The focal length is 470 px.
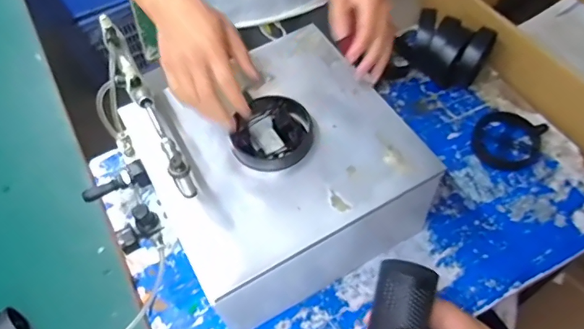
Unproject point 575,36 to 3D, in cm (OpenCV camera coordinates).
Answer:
(61.7, -27.6, 101.6)

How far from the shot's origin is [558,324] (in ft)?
3.050

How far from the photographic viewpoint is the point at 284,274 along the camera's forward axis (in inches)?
25.09

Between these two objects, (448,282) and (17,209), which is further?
(17,209)

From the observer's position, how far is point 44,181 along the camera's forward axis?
768 millimetres

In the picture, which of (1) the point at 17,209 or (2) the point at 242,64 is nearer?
(2) the point at 242,64

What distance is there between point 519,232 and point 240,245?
1.340 feet

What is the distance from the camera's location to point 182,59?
0.503 metres

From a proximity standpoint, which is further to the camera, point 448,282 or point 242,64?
point 448,282

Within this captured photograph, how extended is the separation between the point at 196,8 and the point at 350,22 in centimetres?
19.4

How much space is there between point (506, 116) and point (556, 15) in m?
0.420

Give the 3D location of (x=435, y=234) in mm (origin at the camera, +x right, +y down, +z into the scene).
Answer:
(206, 100, 658)

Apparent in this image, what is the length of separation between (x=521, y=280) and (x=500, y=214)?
10.0cm

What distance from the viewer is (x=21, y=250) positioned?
0.714 meters

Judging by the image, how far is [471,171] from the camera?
2.352 ft

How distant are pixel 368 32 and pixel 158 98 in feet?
0.912

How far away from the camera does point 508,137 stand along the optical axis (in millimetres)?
743

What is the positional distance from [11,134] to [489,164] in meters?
0.785

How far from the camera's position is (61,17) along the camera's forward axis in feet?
5.515

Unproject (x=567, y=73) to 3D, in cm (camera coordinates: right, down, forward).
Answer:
(42.6, -14.0, 72.0)

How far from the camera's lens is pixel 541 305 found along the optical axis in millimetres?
943

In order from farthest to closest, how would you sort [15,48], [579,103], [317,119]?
[15,48] > [579,103] > [317,119]

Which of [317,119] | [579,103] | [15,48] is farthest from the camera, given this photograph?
[15,48]
